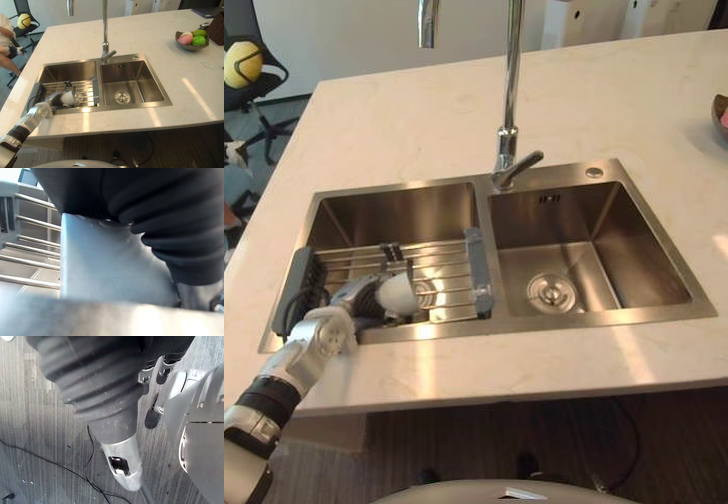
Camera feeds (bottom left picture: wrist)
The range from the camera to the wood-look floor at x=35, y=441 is 83.6 cm.
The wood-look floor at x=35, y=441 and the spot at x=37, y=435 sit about 6.0 cm from each other.
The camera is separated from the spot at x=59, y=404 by 71.7 cm.
